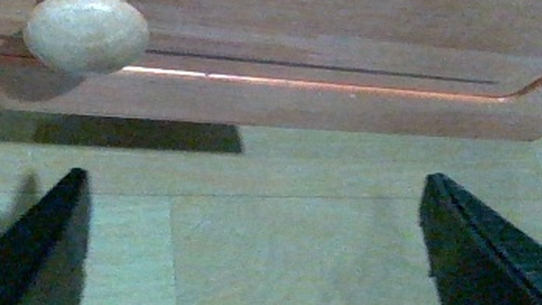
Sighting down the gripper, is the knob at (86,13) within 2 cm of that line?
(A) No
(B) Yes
A

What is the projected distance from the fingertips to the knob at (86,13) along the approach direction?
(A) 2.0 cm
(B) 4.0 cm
B

